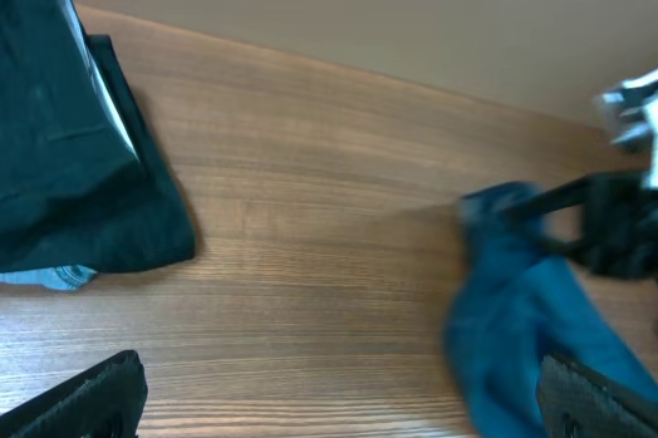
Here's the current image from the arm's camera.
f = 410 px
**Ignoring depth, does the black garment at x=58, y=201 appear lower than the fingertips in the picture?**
no

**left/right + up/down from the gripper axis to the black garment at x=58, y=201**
left 235 mm, then down 55 mm

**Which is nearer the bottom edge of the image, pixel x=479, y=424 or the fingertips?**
pixel x=479, y=424

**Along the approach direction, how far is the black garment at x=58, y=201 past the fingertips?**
around 235 mm

